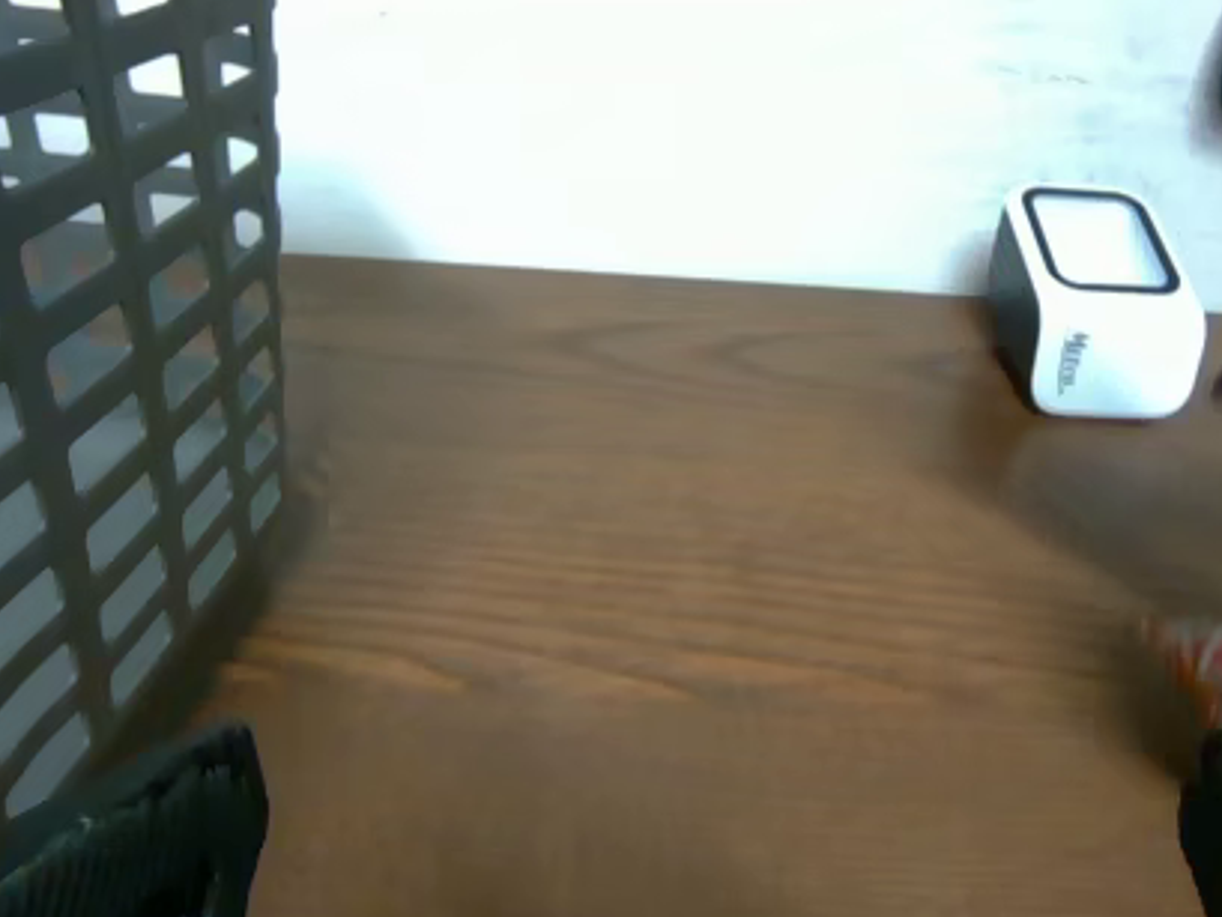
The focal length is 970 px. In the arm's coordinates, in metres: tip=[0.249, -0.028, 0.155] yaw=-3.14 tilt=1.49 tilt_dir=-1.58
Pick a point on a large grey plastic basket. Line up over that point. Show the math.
Large grey plastic basket: at (25, 434)
Where the gripper would land: below the picture
Offset right in the picture ≈ -0.133 m
Offset up in the picture ≈ 0.096 m
Picture right, in the arm's axes = (cos(yaw), sin(yaw)) = (cos(-3.14), sin(-3.14)) = (-1.000, -0.002)
Picture up, in the arm's axes = (-sin(yaw), cos(yaw)) = (0.002, -1.000)
Move = offset right · picture right + offset up · picture up = -0.133 · (-1.000, -0.002) + 0.096 · (0.002, -1.000) = (0.133, -0.096) m
Goal = tip + move = (0.249, -0.028) + (0.133, -0.096) = (0.382, -0.124) m
Length of the move = √(0.133² + (-0.096)²) = 0.164 m
Lined up already (within 0.02 m)? 0.164 ≥ 0.02, so no
